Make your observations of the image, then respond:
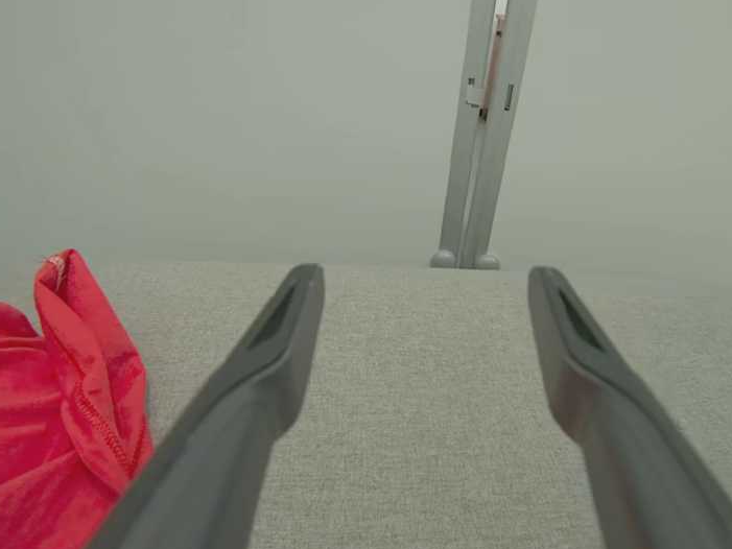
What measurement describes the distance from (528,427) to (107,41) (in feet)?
2.19

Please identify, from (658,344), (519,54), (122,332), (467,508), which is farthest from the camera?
(519,54)

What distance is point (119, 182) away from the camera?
73.8 centimetres

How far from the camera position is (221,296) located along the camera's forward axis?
1.378ft

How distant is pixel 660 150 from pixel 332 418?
2.220 feet

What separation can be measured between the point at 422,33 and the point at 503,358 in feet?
1.55

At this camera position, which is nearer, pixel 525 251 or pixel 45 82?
pixel 45 82

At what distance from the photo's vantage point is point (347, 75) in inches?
26.39

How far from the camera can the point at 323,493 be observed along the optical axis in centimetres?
26.1

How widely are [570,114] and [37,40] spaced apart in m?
0.71

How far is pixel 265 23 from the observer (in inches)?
25.16

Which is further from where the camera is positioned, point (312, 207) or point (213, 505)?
point (312, 207)

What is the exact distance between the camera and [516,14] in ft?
2.07

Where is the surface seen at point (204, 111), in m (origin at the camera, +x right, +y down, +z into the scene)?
(-0.216, -0.221, 0.692)

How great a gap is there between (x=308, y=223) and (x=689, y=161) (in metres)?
0.59

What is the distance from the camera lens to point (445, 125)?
70.5 cm

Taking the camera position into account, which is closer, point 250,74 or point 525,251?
point 250,74

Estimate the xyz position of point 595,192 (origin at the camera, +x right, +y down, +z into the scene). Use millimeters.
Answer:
(355, -127, 751)

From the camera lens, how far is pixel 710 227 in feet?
2.56

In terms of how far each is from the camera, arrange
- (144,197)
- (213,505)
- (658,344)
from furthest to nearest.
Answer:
(144,197) > (658,344) > (213,505)

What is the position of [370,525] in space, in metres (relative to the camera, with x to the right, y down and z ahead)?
(0.002, 0.120, 0.247)

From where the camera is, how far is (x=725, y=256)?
80.7cm

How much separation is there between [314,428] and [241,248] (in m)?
0.54
